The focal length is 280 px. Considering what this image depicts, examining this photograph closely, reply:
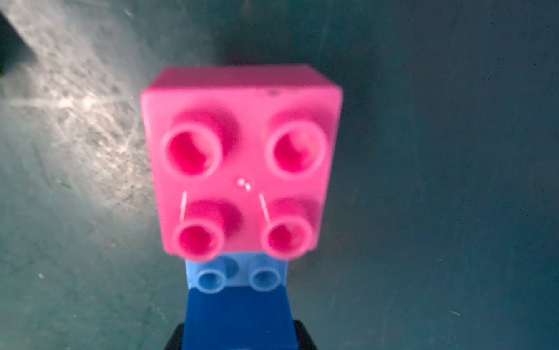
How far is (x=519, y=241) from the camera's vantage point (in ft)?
0.44

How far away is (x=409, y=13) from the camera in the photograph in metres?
0.09

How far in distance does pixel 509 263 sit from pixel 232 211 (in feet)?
0.46

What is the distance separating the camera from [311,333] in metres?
0.14

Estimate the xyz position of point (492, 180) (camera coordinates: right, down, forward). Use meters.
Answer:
(0.075, 0.002, 0.117)

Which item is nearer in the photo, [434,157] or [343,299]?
[434,157]

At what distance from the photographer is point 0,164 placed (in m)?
0.07

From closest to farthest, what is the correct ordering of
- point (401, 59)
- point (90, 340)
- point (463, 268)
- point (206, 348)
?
point (206, 348) < point (401, 59) < point (90, 340) < point (463, 268)

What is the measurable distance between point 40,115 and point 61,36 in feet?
0.07

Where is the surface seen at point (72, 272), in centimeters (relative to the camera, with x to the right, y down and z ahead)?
(-8.1, 3.6, 9.6)

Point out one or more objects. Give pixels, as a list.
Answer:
- light blue bar [235,277]
- pink brick [240,161]
- dark blue brick [237,339]

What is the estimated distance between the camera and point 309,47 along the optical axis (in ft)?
0.27

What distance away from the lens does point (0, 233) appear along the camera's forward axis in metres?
0.08

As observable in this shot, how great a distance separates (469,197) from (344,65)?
2.81 inches

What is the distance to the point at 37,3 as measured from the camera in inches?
2.45

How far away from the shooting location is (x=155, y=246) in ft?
0.33

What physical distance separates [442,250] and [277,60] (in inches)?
4.00

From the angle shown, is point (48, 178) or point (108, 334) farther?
point (108, 334)
